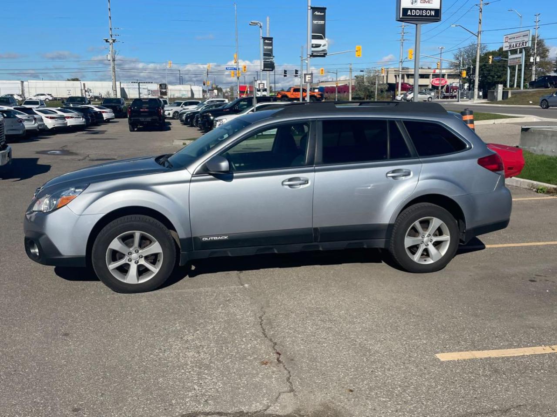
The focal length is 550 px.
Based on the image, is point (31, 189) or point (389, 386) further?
point (31, 189)

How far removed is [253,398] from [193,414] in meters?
0.40

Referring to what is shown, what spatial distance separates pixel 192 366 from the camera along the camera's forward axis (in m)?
3.99

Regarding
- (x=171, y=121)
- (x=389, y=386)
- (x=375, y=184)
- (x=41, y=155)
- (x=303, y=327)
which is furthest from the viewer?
(x=171, y=121)

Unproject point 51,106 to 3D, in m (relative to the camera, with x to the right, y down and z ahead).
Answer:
(-28.30, -12.78, 68.50)

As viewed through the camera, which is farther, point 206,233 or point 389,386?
point 206,233

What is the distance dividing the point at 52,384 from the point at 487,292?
405cm

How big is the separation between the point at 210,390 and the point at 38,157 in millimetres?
16731

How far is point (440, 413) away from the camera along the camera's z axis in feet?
11.2

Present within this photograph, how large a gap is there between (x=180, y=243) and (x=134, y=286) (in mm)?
620

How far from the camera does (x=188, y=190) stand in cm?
536

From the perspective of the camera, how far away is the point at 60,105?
71.4 meters

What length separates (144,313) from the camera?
195 inches

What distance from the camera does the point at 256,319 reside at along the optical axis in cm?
482

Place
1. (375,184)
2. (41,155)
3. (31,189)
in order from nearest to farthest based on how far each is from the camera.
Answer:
(375,184), (31,189), (41,155)

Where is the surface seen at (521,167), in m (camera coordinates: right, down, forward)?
(3.87, -0.65, 8.73)

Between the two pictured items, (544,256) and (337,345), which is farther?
(544,256)

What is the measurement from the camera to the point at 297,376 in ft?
12.6

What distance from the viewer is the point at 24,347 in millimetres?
4266

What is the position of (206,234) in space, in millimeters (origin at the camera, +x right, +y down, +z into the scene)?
(-713, 261, 5438)

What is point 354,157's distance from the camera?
5789 mm

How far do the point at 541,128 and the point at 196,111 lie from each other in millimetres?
26623

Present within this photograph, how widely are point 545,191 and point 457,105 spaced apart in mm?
48218
